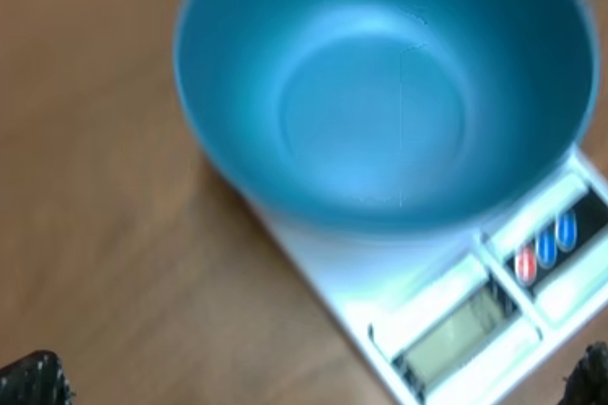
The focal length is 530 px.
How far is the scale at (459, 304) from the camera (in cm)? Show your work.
True size ≈ 15.4 cm
Edges: (346, 331), (581, 153)
Size in the image = √((581 - 346)² + (331 - 153)²) = 295 px
Distance = focal length · true size / size in the image = 530 · 15.4 / 295 = 27.7 cm
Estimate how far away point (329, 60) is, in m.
0.274
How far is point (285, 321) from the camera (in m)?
0.269
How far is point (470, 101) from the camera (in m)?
0.267
